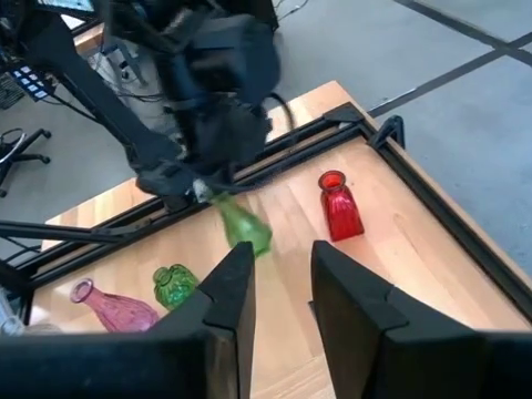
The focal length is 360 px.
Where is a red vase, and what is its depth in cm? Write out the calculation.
Position in the image: (340, 211)
Endpoints: (323, 209), (353, 199)
Size in the image = √((353 - 323)² + (209 - 199)²) = 32 px
True size ≈ 4.5 cm
Distance = focal length · true size / size in the image = 360 · 4.5 / 32 = 50.6 cm
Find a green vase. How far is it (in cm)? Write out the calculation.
Position in the image: (175, 280)
Endpoints: (157, 298), (187, 268)
Size in the image = √((187 - 157)² + (298 - 268)²) = 42 px
True size ≈ 6.2 cm
Distance = focal length · true size / size in the image = 360 · 6.2 / 42 = 53.1 cm
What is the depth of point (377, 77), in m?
2.083
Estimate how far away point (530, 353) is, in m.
0.034
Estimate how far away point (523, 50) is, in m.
1.817
